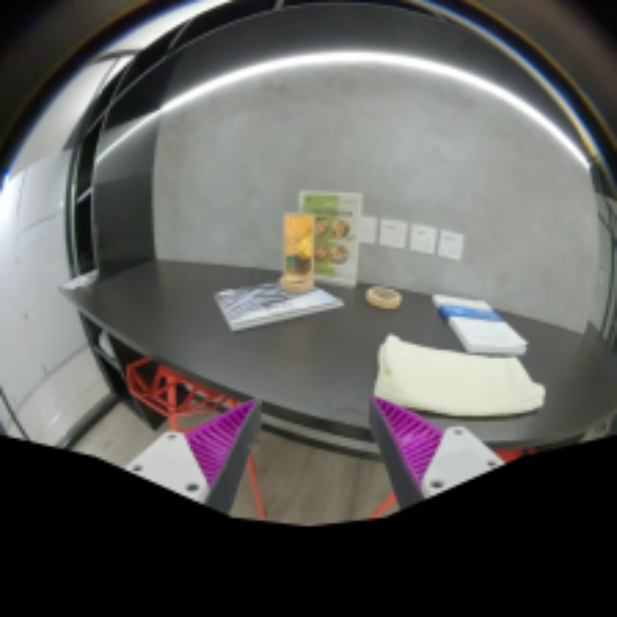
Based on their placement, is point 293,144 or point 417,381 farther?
point 293,144

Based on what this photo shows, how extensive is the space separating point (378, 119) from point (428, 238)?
17.51 inches

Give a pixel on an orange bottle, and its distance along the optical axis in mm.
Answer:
(296, 265), 681 mm

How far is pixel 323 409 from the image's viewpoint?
325 mm

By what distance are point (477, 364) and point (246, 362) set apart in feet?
1.51

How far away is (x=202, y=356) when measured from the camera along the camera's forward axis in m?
0.42

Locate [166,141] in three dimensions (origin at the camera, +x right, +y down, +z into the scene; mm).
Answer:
(-760, -886, 867)

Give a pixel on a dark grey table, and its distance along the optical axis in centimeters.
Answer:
(304, 345), 47.4 centimeters

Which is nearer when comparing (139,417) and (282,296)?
(282,296)

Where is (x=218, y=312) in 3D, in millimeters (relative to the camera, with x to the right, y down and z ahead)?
(-232, 12, 594)

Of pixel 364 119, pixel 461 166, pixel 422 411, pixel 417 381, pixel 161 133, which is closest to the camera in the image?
pixel 422 411

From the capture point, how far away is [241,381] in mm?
368

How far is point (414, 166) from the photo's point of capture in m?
0.62

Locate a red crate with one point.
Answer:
(172, 389)

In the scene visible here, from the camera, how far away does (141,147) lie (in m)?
0.82

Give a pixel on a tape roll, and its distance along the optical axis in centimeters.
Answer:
[384, 296], 70.0 centimeters

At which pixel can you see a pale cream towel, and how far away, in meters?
[453, 375], 0.375 meters

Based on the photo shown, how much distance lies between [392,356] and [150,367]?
4.110 feet

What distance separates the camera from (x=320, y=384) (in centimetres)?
37.3

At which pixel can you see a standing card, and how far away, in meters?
[329,232], 0.758 meters

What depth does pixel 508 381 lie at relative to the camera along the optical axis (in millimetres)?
336

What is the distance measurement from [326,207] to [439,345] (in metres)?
0.53

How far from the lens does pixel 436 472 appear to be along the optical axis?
63 millimetres
